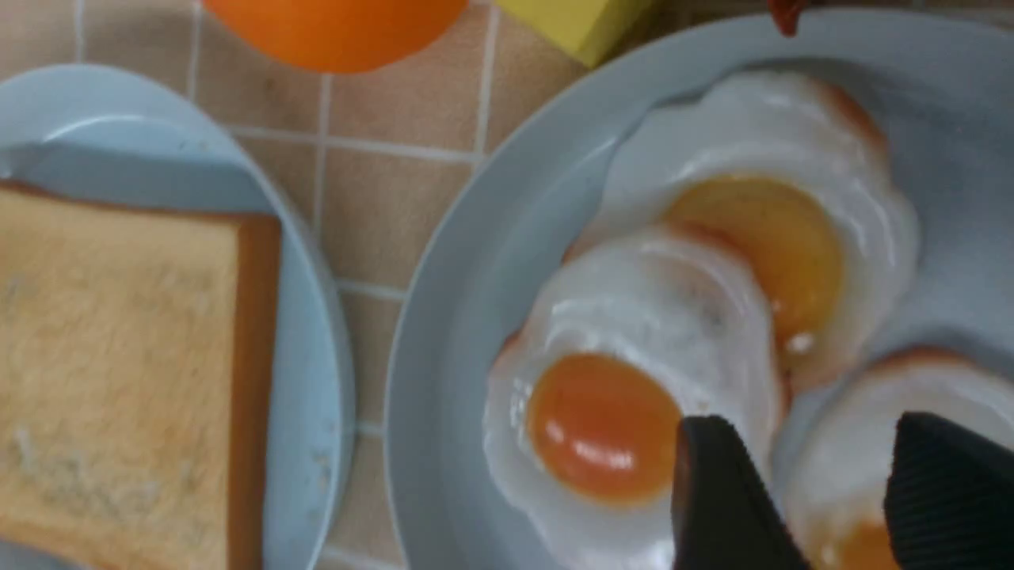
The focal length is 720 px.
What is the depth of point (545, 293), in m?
0.170
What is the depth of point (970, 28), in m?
0.132
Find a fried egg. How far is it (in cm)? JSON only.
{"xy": [638, 351], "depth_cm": 16.1}
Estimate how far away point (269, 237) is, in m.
0.204
